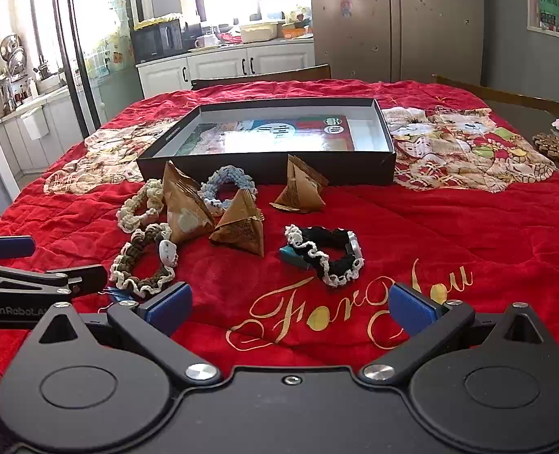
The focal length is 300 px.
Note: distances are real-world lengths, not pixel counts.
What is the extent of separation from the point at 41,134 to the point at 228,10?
2.09m

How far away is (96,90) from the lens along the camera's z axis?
1699mm

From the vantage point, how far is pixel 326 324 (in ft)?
0.65

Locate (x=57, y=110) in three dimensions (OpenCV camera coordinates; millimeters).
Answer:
(-2001, -1001, 2028)

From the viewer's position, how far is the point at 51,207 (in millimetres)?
379

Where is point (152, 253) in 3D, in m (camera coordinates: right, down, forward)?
(-0.122, 0.026, 0.274)

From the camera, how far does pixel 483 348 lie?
57 millimetres

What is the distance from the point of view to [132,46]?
6.314 feet

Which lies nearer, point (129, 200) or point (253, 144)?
point (129, 200)

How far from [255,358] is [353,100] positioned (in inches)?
17.08

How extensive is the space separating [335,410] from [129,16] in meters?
2.75

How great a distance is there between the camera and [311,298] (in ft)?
0.72

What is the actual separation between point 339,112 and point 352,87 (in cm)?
21.4

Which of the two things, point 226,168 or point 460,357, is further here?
point 226,168

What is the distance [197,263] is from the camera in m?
0.26

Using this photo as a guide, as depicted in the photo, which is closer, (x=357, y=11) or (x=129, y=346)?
(x=129, y=346)

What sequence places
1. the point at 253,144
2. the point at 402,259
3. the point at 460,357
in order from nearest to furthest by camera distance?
the point at 460,357
the point at 402,259
the point at 253,144

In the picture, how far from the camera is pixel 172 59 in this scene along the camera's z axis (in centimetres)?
183.3

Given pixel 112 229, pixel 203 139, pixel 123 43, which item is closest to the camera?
pixel 112 229

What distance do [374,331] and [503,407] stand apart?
0.509ft

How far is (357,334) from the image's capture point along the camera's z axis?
0.616ft

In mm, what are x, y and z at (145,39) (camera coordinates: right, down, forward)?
(-1024, -1376, 1784)

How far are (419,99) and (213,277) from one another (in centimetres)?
56.3
